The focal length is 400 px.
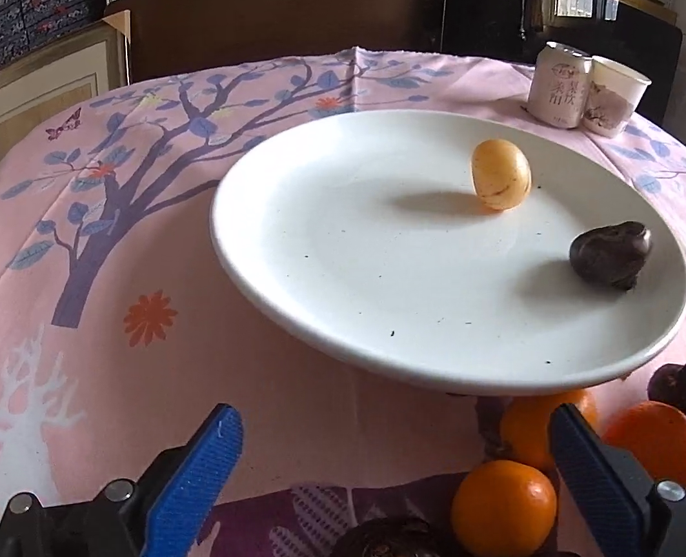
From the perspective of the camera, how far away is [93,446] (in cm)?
13.9

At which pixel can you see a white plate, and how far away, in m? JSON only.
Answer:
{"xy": [334, 277], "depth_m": 0.194}

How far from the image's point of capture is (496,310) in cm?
17.6

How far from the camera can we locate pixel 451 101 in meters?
0.39

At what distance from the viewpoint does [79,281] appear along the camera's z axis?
0.681ft

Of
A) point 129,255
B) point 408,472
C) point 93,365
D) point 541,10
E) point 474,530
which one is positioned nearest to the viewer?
point 474,530

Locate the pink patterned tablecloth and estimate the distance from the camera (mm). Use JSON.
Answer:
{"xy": [76, 277], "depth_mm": 210}

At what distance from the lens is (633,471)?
6.2 cm

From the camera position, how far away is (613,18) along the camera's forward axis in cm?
84.6

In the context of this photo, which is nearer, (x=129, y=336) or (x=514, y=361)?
(x=514, y=361)

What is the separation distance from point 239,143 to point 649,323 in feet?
1.04

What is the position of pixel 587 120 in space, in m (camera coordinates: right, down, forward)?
(0.272, -0.188, 0.366)

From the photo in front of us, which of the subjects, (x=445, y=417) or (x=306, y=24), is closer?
(x=445, y=417)

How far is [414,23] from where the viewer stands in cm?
93.7

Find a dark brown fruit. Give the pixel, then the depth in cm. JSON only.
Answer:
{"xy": [610, 254], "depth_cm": 16.1}

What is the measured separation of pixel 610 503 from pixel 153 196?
30.2cm

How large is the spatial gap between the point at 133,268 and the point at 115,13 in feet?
3.30

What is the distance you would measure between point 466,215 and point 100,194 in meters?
0.28

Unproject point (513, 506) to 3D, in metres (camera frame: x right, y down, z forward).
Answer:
(0.050, 0.069, 0.098)

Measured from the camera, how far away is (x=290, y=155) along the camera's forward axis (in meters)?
0.27

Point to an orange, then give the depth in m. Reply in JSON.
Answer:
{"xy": [502, 509], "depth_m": 0.098}

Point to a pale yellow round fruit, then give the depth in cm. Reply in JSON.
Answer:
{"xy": [501, 173], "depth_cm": 21.3}
